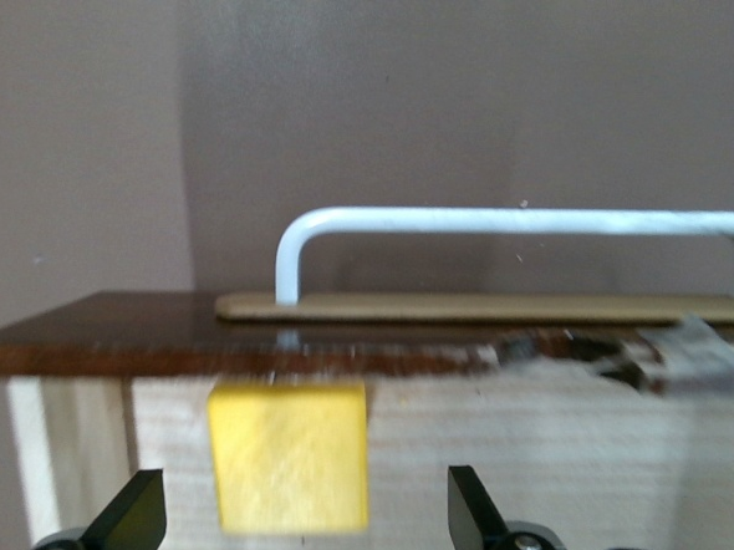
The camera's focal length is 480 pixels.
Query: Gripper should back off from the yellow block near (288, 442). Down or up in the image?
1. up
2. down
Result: 2
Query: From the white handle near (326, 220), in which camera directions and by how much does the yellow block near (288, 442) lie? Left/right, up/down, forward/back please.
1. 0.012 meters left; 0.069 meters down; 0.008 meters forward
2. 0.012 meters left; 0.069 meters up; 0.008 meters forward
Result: 1
